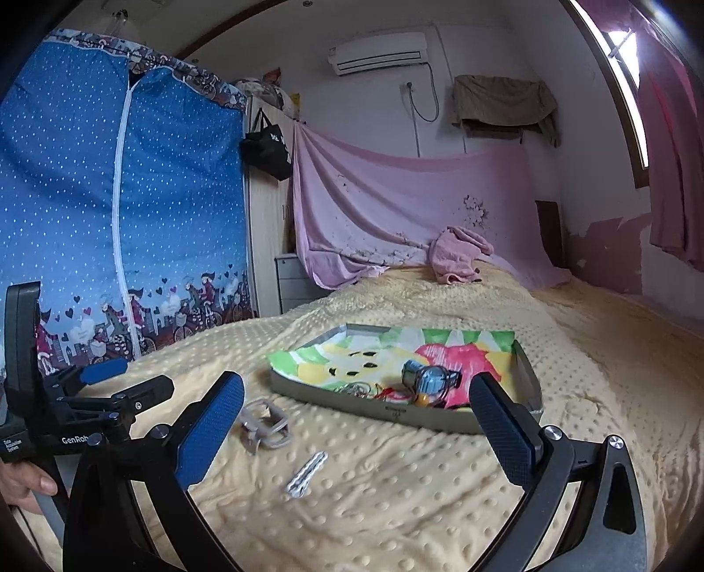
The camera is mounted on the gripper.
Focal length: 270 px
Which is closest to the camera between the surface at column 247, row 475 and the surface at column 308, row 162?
the surface at column 247, row 475

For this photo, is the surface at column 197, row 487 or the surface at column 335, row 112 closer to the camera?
the surface at column 197, row 487

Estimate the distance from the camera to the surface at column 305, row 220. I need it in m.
about 1.67 meters

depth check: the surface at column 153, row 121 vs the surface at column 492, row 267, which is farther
the surface at column 492, row 267

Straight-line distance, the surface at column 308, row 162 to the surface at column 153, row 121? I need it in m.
about 1.23 meters

